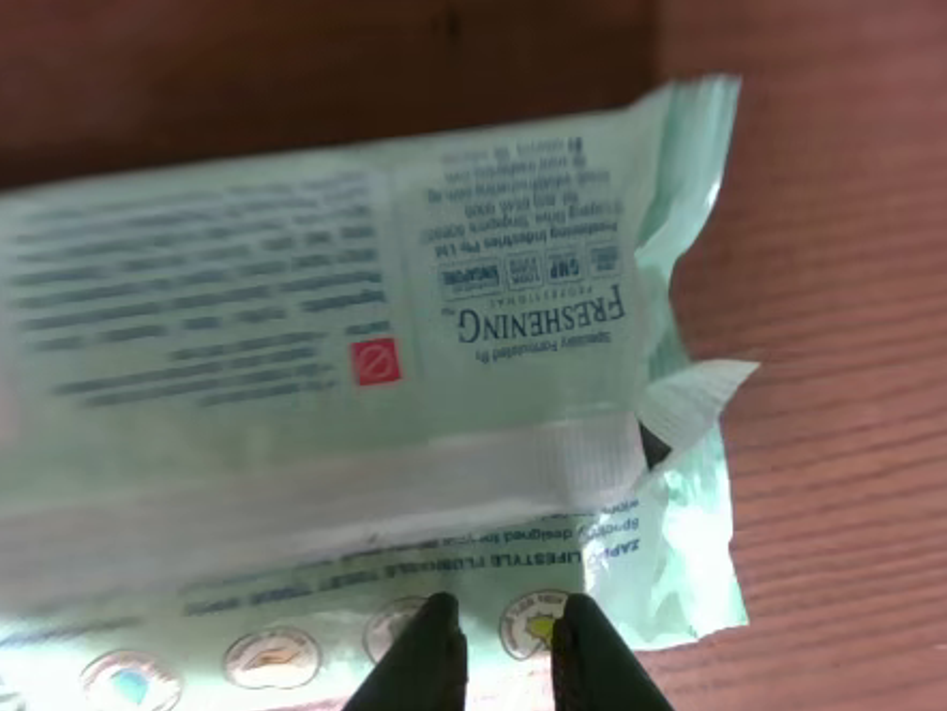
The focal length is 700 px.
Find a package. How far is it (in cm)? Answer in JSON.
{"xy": [193, 377], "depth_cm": 8.7}
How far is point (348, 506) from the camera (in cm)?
9.1
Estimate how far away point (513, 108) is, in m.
0.099
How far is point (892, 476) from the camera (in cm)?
12.6
